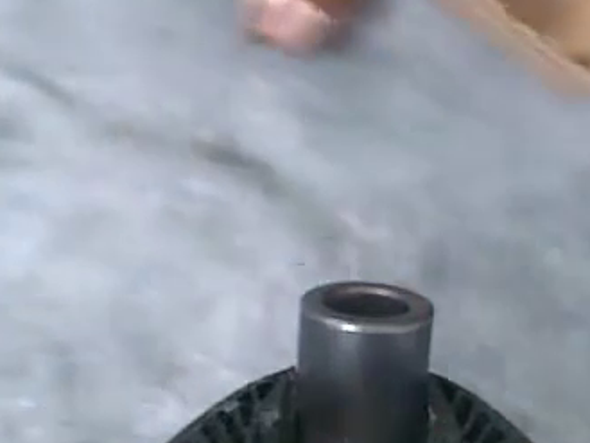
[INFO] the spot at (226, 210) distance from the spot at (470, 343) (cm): 4.8
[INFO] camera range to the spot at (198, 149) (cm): 14.0
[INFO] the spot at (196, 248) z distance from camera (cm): 14.1
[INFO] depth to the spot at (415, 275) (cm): 13.8
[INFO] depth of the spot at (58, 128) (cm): 14.2
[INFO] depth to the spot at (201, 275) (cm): 14.1
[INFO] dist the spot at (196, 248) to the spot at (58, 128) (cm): 3.0
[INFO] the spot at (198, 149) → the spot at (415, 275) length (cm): 4.2
